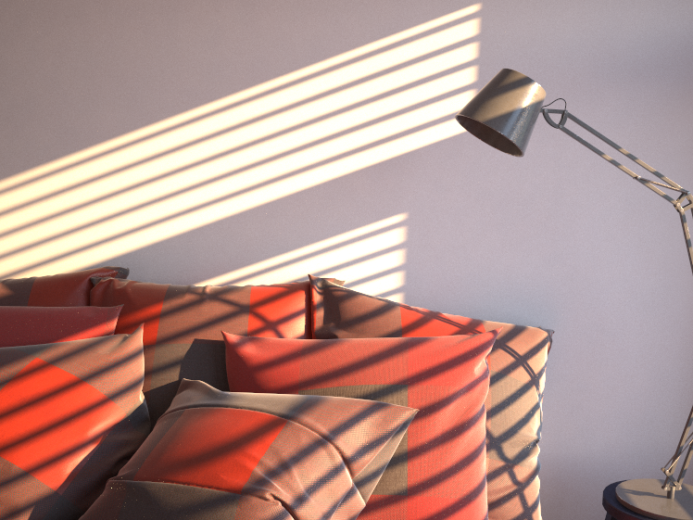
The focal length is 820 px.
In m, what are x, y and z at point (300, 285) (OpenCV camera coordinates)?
(-0.14, 0.08, 2.45)

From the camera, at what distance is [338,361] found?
2.09 m

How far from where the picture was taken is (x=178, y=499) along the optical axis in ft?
5.40

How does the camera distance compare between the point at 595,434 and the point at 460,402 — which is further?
the point at 595,434

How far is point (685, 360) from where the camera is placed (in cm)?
261

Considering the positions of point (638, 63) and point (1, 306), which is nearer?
point (1, 306)

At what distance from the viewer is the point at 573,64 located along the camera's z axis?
2.53 meters

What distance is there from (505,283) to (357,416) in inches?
36.7

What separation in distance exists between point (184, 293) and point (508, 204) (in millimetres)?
1034

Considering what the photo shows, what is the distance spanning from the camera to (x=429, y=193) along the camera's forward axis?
2.59 m

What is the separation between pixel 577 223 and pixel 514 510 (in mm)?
924

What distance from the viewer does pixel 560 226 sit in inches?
102

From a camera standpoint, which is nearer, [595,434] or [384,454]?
[384,454]

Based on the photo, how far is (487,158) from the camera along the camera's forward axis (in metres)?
2.57

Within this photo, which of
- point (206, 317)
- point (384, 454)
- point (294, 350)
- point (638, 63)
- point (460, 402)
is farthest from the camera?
point (638, 63)

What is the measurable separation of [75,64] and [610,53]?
1.66m

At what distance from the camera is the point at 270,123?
2594 mm

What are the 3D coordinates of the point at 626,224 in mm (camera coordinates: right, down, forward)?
(867, -108, 2573)

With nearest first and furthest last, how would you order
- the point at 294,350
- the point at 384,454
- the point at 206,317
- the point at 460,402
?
the point at 384,454 < the point at 460,402 < the point at 294,350 < the point at 206,317

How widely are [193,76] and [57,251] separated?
0.73 metres

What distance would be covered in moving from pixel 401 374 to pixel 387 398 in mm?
76

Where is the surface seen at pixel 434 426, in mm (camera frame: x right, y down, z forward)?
(207, 396, 1946)

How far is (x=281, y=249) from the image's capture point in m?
2.64
